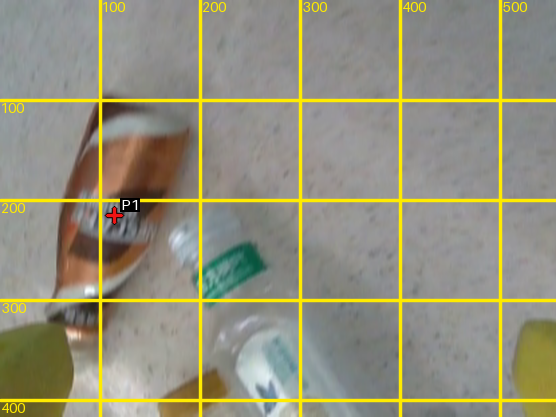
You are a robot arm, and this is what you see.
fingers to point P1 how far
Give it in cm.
21.2 cm.
